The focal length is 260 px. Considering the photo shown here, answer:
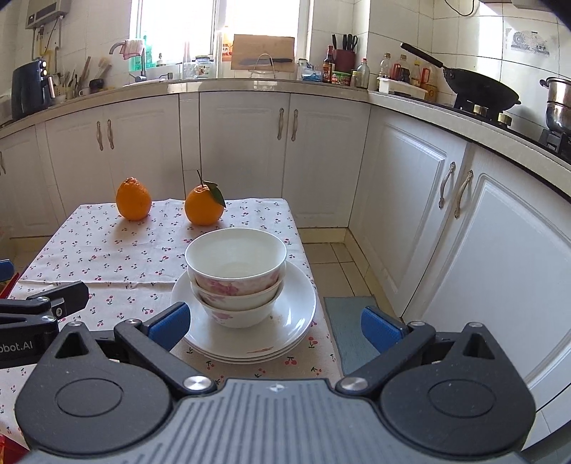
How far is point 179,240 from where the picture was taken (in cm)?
48.6

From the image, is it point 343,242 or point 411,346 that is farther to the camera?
point 343,242

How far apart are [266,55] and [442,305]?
145.9cm

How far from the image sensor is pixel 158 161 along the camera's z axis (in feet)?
3.579

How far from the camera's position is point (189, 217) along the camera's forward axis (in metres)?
0.518

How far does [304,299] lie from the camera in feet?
1.104

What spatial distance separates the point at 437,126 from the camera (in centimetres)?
63.0

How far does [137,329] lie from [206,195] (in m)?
0.439

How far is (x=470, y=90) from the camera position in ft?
1.965

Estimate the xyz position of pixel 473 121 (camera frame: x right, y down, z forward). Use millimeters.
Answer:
(469, -295, 453)

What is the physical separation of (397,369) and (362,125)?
1.244 meters

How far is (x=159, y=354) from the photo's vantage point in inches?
2.71

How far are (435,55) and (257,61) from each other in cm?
105.4

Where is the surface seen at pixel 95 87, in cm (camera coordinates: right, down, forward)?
(-109.9, -95.7, 112.0)

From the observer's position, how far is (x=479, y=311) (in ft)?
1.738

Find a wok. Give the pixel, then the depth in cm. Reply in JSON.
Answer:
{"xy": [478, 89], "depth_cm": 56.9}

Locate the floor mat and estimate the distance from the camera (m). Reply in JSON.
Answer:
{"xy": [348, 334], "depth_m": 0.974}

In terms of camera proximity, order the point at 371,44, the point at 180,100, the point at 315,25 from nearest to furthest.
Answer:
the point at 180,100 < the point at 371,44 < the point at 315,25

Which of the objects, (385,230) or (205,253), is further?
(385,230)
